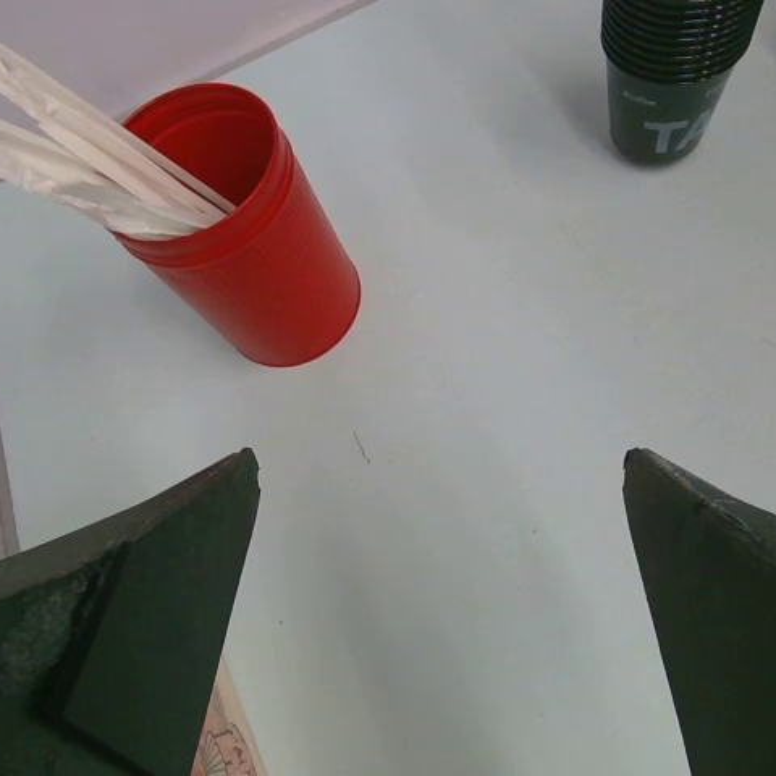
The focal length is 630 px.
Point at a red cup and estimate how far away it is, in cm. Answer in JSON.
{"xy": [269, 275], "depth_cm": 35.6}
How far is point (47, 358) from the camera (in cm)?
48.9
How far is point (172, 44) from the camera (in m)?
0.562
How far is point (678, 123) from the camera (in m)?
0.409
